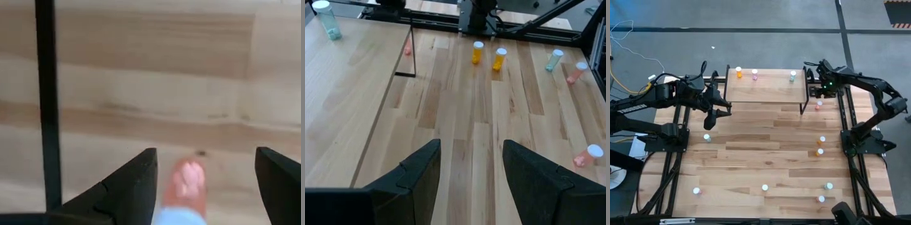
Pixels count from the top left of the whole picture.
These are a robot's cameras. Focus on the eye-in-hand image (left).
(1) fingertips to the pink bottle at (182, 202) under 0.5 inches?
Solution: Nope
